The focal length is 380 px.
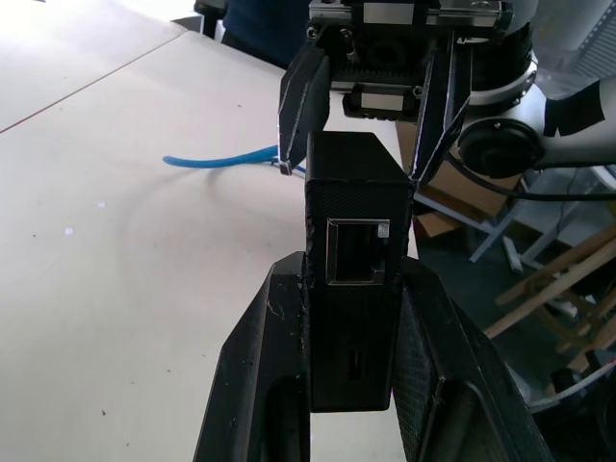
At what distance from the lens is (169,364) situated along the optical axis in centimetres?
21.9

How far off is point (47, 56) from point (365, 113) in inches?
16.61

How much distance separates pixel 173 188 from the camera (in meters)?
0.333

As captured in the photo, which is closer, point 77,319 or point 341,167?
point 341,167

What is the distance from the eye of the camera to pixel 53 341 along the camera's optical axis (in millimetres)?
207

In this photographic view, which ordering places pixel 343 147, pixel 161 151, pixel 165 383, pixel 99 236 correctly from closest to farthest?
1. pixel 343 147
2. pixel 165 383
3. pixel 99 236
4. pixel 161 151

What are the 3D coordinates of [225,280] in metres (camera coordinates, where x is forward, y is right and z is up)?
(0.277, -0.060, -0.035)

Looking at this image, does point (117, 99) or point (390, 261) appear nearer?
point (390, 261)

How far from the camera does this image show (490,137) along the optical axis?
27.5cm

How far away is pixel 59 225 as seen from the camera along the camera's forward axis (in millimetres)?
263

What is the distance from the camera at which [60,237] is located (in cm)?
25.7

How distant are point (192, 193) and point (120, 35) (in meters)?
0.351

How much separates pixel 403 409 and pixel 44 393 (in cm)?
19.4

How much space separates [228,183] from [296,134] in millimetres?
254

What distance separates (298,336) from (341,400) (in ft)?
0.106

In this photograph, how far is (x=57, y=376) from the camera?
0.196 metres

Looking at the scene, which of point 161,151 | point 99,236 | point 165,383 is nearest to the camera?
point 165,383

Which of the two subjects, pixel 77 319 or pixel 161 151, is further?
pixel 161 151

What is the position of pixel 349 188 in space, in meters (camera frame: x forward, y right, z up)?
(0.075, 0.008, 0.009)

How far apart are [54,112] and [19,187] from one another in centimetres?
11.5

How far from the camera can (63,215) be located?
0.271m

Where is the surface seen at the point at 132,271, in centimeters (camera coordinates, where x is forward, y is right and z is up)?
(25.6, -11.8, -2.7)

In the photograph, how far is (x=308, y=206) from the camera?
76 mm
